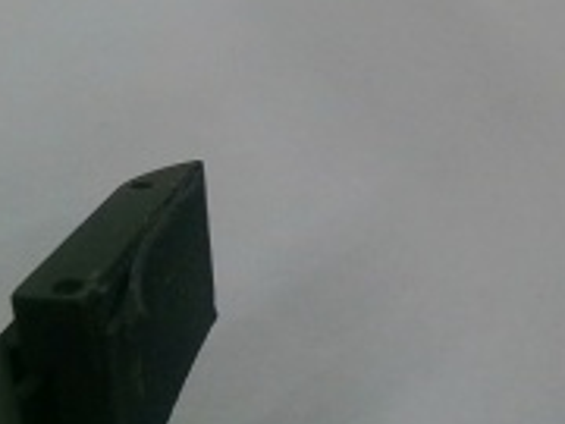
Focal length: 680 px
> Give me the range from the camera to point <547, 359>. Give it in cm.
around 18.0 cm
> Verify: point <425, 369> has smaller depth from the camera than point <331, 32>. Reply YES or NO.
YES
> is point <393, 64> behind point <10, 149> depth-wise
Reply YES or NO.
YES
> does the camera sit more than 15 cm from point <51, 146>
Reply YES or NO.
YES
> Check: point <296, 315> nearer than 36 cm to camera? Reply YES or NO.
YES
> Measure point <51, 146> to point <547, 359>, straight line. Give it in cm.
around 14.7 cm
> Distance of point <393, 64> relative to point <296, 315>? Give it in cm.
around 10.5 cm
